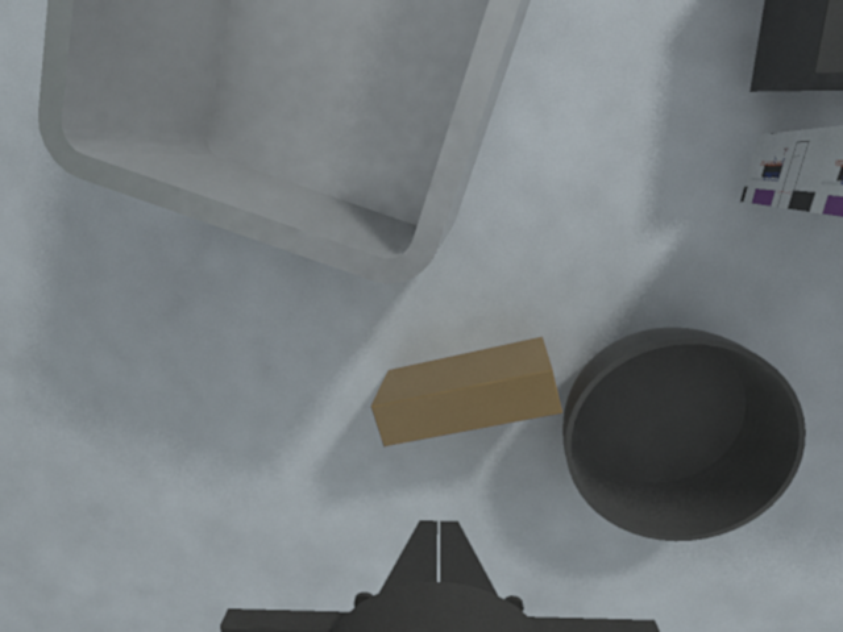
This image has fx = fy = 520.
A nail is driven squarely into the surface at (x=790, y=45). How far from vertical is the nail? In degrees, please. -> 90
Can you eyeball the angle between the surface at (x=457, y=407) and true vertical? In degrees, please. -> 90
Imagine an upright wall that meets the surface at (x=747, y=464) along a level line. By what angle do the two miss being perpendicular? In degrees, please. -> 75
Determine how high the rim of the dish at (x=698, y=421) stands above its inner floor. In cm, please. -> 3.6
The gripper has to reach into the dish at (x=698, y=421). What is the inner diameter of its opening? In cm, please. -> 10.0
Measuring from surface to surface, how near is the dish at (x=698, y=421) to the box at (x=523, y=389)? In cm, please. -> 0.6
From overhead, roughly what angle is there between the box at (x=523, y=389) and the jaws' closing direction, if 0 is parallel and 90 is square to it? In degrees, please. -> 15
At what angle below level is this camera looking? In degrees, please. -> 72
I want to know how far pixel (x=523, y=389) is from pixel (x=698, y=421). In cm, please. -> 11.0
